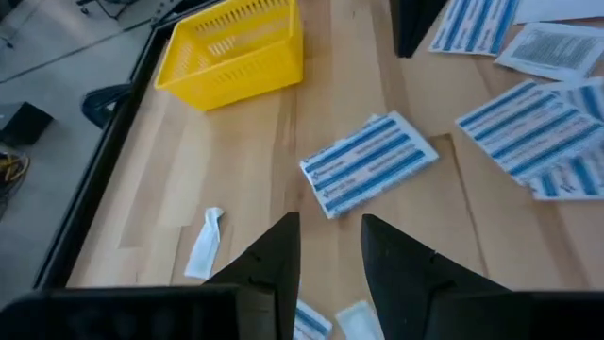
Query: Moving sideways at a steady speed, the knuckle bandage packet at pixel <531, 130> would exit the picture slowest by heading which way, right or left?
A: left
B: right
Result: A
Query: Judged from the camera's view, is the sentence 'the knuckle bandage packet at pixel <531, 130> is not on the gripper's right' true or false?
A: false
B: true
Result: A
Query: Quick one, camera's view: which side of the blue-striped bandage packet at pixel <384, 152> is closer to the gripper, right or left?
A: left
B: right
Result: A
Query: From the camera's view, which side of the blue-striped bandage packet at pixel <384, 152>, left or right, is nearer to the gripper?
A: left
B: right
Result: A
